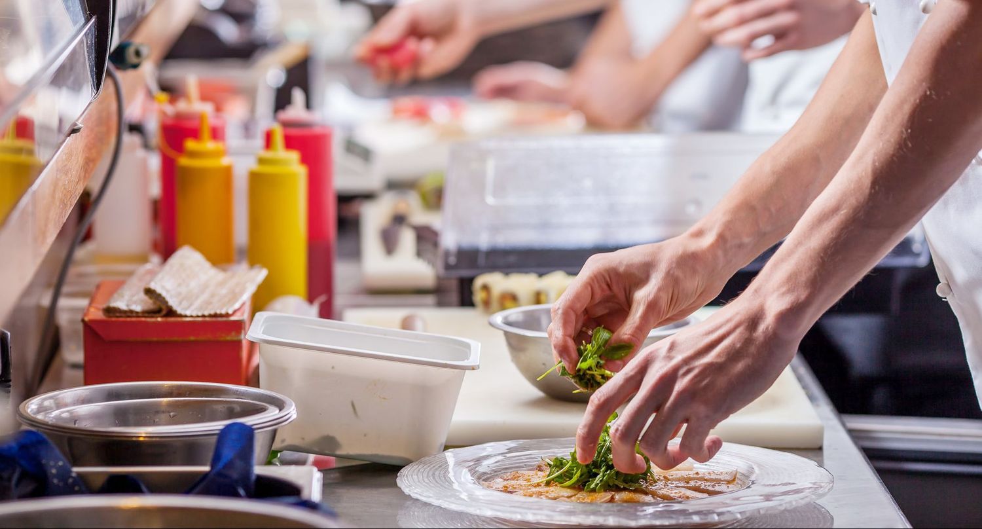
Question: Check whether the width of the yellow squeeze bottle seen at (278, 221) is under 0.4 feet.
Answer: yes

Question: What's the distance between the clear plastic lid seen at (579, 194) and the small metal bowl seen at (153, 421) in feet? Reply in plain English.
Answer: Looks like 3 feet.

